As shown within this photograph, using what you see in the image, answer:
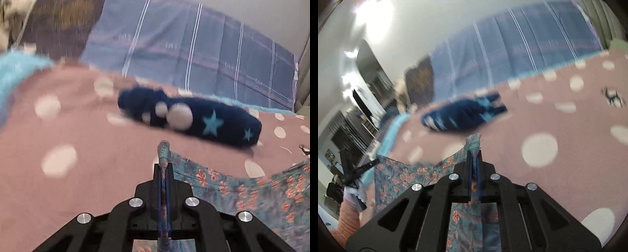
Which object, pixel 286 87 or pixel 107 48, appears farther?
pixel 286 87

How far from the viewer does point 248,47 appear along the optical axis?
887 millimetres

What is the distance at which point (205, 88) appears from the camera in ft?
2.740

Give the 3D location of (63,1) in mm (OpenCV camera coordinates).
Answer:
(-537, -704, 676)

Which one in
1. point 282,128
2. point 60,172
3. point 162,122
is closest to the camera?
point 60,172

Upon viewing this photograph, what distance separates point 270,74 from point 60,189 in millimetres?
1251

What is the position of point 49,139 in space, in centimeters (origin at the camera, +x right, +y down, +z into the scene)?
(-21.2, 2.7, 29.3)

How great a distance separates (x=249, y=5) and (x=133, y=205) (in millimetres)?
1361

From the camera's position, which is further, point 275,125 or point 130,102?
point 275,125

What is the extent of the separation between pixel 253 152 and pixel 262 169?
0.216 ft

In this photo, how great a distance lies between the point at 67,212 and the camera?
0.608 ft

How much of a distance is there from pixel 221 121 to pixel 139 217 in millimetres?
344

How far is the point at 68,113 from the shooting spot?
379mm

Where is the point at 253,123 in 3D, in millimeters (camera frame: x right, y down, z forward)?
(236, -5, 362)

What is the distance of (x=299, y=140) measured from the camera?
601 millimetres

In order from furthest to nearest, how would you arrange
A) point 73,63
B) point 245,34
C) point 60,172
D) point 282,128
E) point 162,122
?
point 245,34 > point 282,128 > point 73,63 > point 162,122 > point 60,172

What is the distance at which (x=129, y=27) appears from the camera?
2.579 ft

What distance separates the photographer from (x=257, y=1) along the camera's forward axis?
82.7 cm

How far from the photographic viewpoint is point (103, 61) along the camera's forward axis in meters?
0.750

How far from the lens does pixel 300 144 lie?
1.921 feet

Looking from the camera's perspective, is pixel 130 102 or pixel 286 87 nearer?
pixel 130 102

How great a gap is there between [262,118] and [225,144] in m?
0.528

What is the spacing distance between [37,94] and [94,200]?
332 mm
